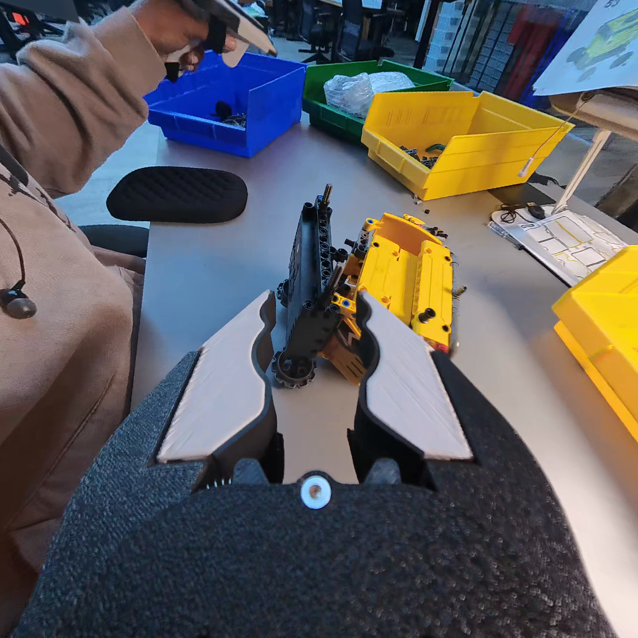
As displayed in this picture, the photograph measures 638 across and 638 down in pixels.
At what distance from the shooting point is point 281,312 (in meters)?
0.284

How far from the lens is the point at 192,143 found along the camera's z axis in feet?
1.685

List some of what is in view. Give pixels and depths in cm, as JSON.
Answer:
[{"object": "grey table", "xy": [207, 276], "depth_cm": 30.8}, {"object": "blue bin", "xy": [269, 96], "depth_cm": 47.9}, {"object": "toothed wheel", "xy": [293, 371], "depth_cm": 20.9}]

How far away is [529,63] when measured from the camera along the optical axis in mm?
3564

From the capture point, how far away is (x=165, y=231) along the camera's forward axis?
0.350m

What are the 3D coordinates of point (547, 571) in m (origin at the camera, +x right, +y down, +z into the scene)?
(0.038, 0.043, 0.045)

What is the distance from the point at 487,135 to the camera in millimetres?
395

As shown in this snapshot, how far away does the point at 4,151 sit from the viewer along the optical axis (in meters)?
0.201

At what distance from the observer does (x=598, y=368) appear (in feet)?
0.780

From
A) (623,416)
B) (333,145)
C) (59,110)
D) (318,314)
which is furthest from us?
(333,145)

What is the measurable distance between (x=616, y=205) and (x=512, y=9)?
376.0 cm

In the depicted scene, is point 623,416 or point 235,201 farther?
point 235,201

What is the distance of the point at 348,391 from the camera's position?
9.26 inches

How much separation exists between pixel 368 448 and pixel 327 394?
158 millimetres

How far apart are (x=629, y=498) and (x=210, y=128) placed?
26.86 inches

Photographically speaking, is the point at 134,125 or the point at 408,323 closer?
the point at 408,323

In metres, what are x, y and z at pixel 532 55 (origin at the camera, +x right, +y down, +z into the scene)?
(2.803, -3.462, 3.514)

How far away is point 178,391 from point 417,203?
0.479 metres
